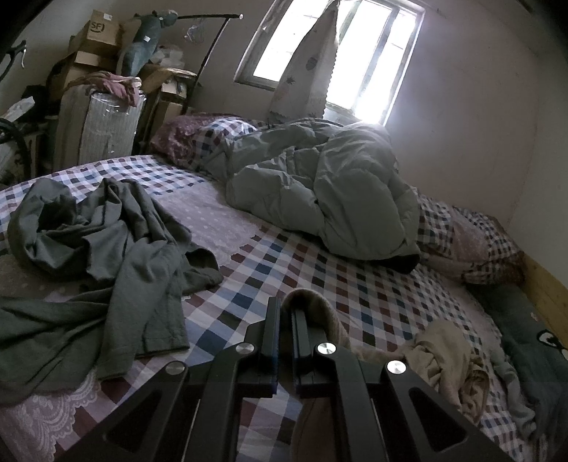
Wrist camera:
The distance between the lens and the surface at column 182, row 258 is 27 cm.
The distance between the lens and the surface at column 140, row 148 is 103 cm.
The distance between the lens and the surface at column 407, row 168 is 114 cm.
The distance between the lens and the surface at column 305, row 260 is 46 cm.
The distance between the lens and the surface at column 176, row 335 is 18 cm.
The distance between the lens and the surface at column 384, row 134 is 63 cm.
